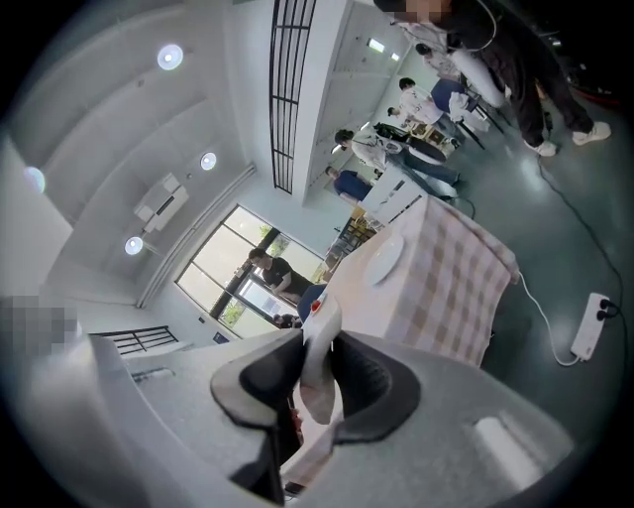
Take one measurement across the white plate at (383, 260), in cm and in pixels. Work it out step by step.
True size ≈ 13.9 cm
Opposite edges: (366, 282), (402, 237)
Apparent size = √((402 - 366)² + (282 - 237)²) = 58 px
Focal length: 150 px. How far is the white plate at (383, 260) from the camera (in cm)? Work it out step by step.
Distance = focal length · true size / apparent size = 150 · 13.9 / 58 = 35.9 cm
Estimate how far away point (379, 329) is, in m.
0.21
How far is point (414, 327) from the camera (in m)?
0.21
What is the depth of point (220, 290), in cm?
386.0
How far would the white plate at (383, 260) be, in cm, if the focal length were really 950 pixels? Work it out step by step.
Distance = focal length · true size / apparent size = 950 · 13.9 / 58 = 227.7 cm
